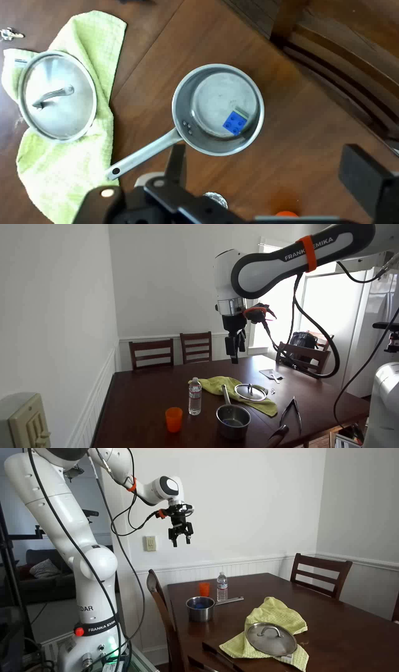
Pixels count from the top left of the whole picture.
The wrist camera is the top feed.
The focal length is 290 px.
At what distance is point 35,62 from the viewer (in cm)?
59.7

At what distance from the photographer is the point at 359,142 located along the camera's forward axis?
0.496 metres

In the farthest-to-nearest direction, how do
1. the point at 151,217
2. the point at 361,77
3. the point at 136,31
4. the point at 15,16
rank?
the point at 15,16
the point at 136,31
the point at 361,77
the point at 151,217

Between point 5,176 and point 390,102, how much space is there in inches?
33.22

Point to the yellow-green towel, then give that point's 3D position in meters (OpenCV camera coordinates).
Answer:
[87,152], at (-0.231, 0.084, 0.598)

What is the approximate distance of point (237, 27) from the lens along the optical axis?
0.513 m

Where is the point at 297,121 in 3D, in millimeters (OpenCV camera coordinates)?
(180, 18, 517)

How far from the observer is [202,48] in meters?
0.535

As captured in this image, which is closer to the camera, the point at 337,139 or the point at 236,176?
the point at 337,139

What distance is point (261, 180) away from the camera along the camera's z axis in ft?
1.821

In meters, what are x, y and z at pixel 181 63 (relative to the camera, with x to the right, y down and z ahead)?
(-0.035, -0.092, 0.550)

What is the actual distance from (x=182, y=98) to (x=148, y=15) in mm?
177

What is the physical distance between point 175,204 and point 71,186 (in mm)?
596

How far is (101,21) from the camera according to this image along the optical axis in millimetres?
564

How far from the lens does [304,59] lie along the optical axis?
0.566 metres

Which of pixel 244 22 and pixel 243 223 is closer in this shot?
pixel 243 223

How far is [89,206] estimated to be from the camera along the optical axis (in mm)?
101

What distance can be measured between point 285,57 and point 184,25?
7.54 inches

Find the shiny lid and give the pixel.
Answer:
(60, 101)

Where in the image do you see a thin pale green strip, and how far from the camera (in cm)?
(241, 114), 52.1 cm
